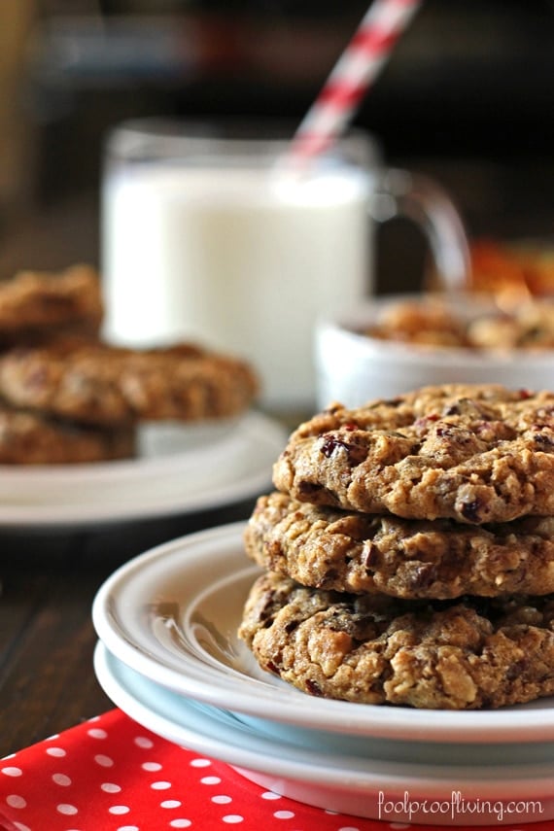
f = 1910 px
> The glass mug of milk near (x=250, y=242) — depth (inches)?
22.4 in
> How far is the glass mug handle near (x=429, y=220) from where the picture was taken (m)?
0.610 m
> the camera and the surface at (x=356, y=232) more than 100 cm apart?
No
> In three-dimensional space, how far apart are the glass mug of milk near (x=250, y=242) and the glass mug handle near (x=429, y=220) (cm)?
7.1 cm
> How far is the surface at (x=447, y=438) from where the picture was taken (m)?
0.351 m
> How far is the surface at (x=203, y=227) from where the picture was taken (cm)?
56.8 cm
